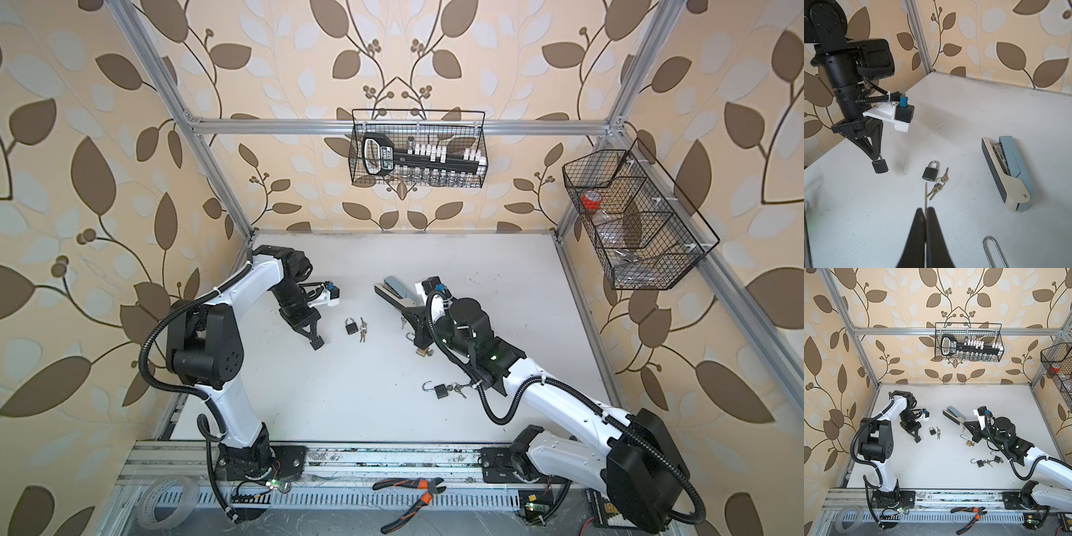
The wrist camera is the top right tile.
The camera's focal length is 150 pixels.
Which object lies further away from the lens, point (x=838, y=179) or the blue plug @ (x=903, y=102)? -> point (x=838, y=179)
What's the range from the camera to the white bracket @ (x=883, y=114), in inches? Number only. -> 11.0
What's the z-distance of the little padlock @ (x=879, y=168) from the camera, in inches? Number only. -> 13.6
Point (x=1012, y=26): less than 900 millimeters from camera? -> Yes.
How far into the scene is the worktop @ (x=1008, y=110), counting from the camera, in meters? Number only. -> 0.463
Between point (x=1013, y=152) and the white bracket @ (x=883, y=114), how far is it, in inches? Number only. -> 10.9
